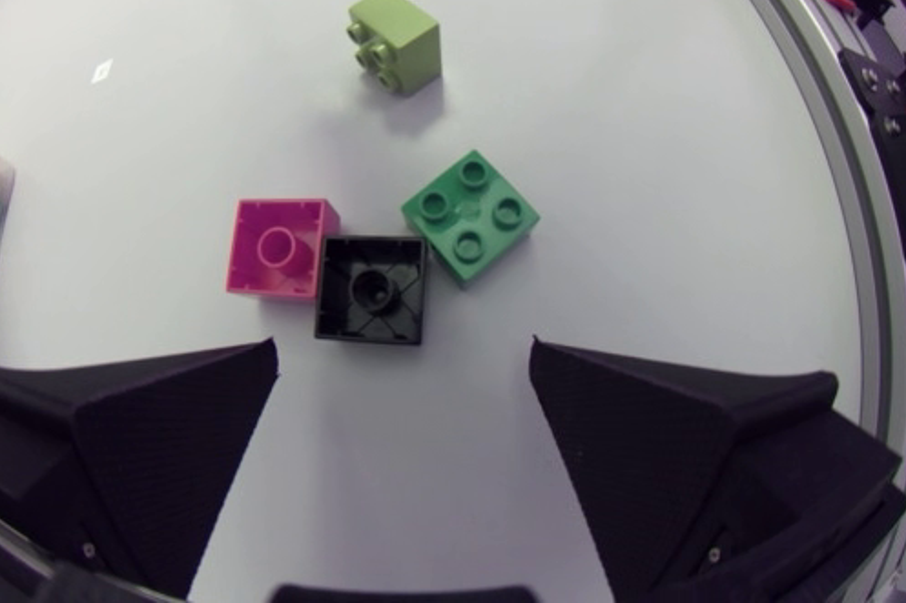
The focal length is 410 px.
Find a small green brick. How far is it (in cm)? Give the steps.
Pixel: (469, 212)
Endpoints: (437, 177), (502, 252)
Span in pixels = √((502 - 437)² + (252 - 177)²) = 99 px
Actual span ≈ 3.1 cm
Depth = focal length × actual span / span in pixels = 410 × 3.1 / 99 = 12.8 cm
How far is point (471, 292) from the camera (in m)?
0.138
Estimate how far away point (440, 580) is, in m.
0.113
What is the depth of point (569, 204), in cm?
14.2
